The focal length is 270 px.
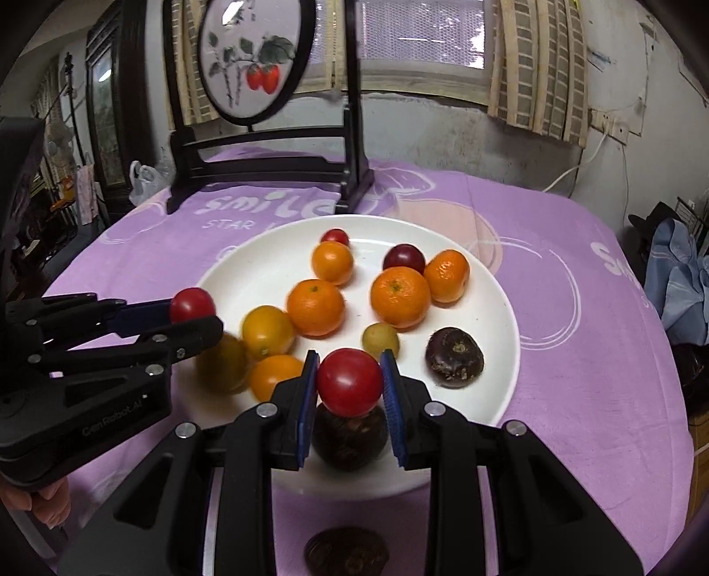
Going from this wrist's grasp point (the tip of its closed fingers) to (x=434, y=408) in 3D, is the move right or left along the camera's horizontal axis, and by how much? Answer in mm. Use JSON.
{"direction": "right", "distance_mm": 24}

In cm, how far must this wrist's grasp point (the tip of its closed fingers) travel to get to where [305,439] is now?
5.9

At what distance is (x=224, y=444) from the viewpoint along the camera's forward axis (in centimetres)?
6.4

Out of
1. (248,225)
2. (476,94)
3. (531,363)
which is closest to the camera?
(531,363)

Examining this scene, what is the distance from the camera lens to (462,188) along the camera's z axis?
14.63 inches

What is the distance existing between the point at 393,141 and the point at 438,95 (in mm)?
241

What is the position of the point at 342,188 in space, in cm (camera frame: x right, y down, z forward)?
(-1.1, -12.8, 33.0)

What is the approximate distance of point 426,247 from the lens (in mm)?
255

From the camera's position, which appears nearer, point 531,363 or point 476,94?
point 531,363

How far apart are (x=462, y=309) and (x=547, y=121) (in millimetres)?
724

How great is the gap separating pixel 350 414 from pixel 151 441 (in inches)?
6.34

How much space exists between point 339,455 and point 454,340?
10.4 cm

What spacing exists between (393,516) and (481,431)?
0.096 m

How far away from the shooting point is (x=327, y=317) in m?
0.189

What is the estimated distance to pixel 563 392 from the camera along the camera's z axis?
14.9 cm

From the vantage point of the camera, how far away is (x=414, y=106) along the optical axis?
0.758 meters

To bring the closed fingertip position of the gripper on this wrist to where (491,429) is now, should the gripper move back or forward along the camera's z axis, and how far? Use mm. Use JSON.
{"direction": "back", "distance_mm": 61}

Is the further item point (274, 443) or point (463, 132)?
point (463, 132)

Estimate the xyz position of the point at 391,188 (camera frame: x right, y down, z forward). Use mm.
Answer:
(60, -153, 391)

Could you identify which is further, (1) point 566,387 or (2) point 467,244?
(2) point 467,244

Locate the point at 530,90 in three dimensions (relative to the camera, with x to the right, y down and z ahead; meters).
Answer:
(0.464, -0.515, 0.444)

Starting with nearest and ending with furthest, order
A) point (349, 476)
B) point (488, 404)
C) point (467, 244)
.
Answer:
point (349, 476) → point (488, 404) → point (467, 244)

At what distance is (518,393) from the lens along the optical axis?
0.158 meters

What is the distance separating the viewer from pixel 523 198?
0.354m

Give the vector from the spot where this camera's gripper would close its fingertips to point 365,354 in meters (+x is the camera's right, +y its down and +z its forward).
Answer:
(0.005, -0.009, -0.016)

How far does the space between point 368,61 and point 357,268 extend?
35.16 inches

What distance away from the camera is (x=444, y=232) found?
288 millimetres
